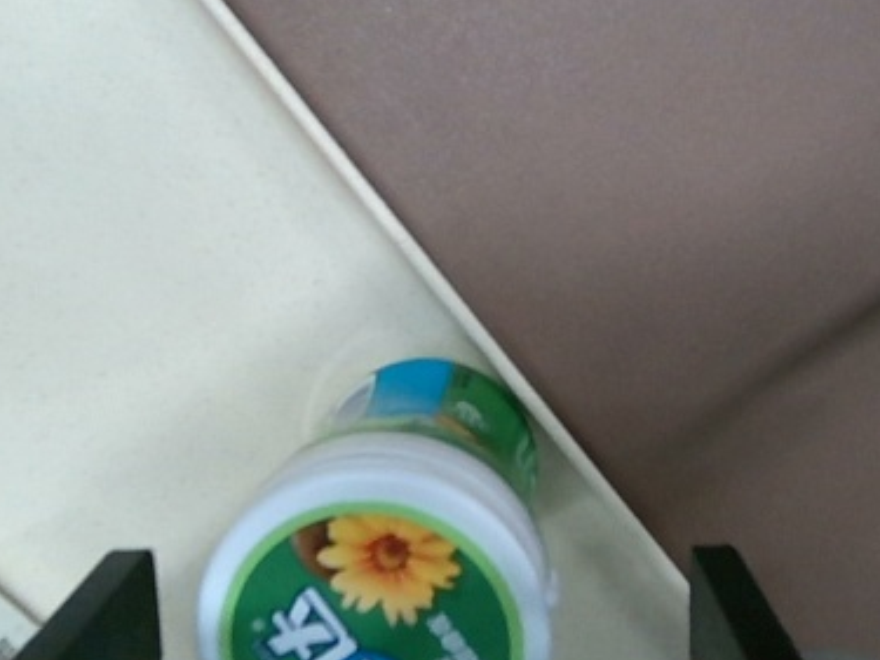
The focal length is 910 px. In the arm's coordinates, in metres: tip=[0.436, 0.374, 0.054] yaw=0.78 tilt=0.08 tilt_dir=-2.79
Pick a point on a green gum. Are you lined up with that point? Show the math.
Green gum: at (381, 609)
Where the gripper would land: (432, 556)
Offset right in the image: about -0.005 m
Offset up in the image: about 0.001 m
Image right, in the arm's axes = (cos(yaw), sin(yaw)) = (cos(0.78), sin(0.78)) = (0.711, 0.703)
Image up, in the arm's axes = (-sin(yaw), cos(yaw)) = (-0.703, 0.711)
Move = offset right * image right + offset up * image up = -0.005 * (0.711, 0.703) + 0.001 * (-0.703, 0.711) = (-0.004, -0.003) m
New position = tip + move = (0.436, 0.374) + (-0.004, -0.003) = (0.432, 0.371) m
Length of the move = sqrt((-0.004)^2 + (-0.003)^2) = 0.005 m
Lined up (within 0.02 m)? 0.005 < 0.02, so yes
